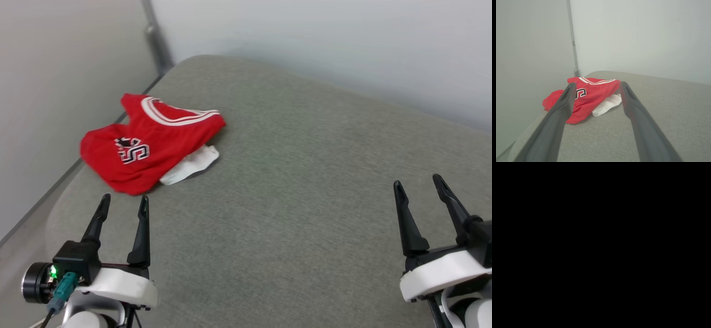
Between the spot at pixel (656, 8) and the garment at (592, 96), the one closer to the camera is the garment at (592, 96).
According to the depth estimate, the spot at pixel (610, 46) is 29.1 inches from the camera.
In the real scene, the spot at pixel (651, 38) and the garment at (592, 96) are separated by 20.9 inches, point to point.
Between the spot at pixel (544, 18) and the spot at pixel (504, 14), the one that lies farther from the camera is the spot at pixel (544, 18).
